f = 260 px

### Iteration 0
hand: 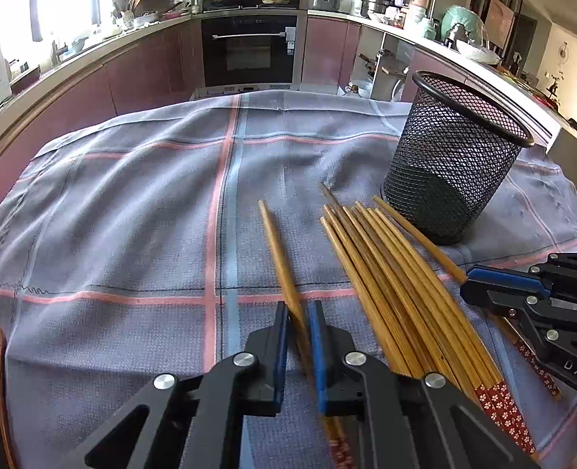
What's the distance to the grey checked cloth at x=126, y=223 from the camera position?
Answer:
15.4 cm
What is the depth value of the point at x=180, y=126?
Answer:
23.0 cm
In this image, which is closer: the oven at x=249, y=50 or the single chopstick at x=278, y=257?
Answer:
the single chopstick
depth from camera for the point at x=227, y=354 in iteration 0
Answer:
11.2 cm

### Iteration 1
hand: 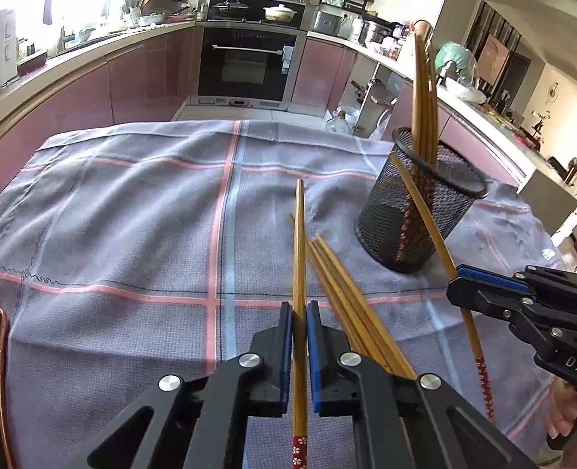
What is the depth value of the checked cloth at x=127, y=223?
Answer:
18.3 cm
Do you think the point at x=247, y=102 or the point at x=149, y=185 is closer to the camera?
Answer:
the point at x=149, y=185

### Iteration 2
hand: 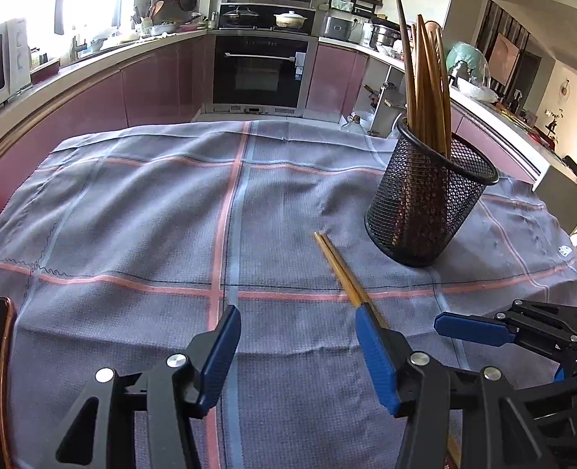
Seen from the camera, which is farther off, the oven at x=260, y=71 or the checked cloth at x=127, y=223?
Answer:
the oven
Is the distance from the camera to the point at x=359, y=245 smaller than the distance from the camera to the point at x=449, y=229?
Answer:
no
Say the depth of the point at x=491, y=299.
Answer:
18.5 cm
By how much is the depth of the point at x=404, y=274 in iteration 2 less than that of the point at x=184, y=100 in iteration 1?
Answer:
171.6 cm
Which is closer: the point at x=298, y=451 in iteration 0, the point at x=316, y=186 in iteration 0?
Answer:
the point at x=298, y=451 in iteration 0
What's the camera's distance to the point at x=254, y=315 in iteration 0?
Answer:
12.7 cm
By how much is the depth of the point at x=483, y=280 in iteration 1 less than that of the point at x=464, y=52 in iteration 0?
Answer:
53.2 cm
